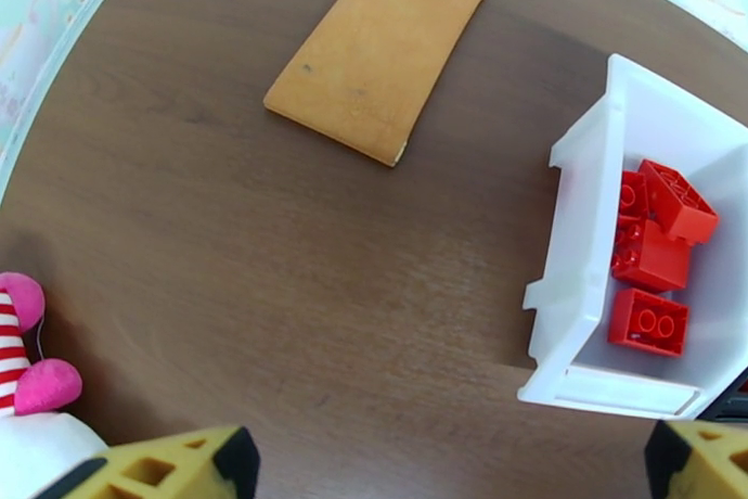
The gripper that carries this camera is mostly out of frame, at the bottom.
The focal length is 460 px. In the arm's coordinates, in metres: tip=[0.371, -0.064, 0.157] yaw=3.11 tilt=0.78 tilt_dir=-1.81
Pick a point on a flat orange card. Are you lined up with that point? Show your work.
Flat orange card: pixel (379, 46)
Spot straight below the gripper: (389, 405)
Error right in the picture ≈ -0.015 m
Error up in the picture ≈ 0.205 m
Picture right, in the arm's axes = (cos(yaw), sin(yaw)) = (cos(3.11), sin(3.11)) = (-1.000, 0.032)
Picture up, in the arm's axes = (-sin(yaw), cos(yaw)) = (-0.032, -1.000)
Move = error right · picture right + error up · picture up = -0.015 · (-1.000, 0.032) + 0.205 · (-0.032, -1.000) = (0.008, -0.205) m
Goal = tip + move = (0.371, -0.064) + (0.008, -0.205) = (0.379, -0.269) m
Length of the move = √(0.008² + (-0.205)²) = 0.205 m
Lined up (within 0.02 m)? 0.205 ≥ 0.02, so no
